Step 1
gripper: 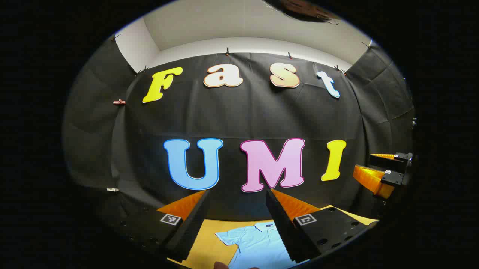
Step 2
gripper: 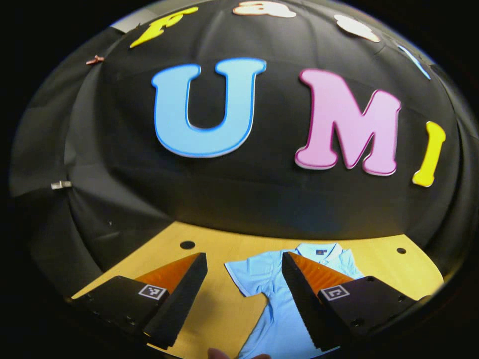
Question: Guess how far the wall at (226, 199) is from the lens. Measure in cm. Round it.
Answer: 48 cm

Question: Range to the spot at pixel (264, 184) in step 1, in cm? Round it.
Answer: 57 cm

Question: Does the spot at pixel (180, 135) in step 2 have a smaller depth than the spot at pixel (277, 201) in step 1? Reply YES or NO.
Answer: NO

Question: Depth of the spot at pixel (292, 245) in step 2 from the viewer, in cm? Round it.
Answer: 52 cm

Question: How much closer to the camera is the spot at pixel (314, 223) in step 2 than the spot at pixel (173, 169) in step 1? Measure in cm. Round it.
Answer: 9 cm

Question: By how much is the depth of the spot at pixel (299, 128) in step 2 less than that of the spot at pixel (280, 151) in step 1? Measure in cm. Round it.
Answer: 22 cm

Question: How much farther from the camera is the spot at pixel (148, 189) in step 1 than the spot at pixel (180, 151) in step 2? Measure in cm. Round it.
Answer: 12 cm

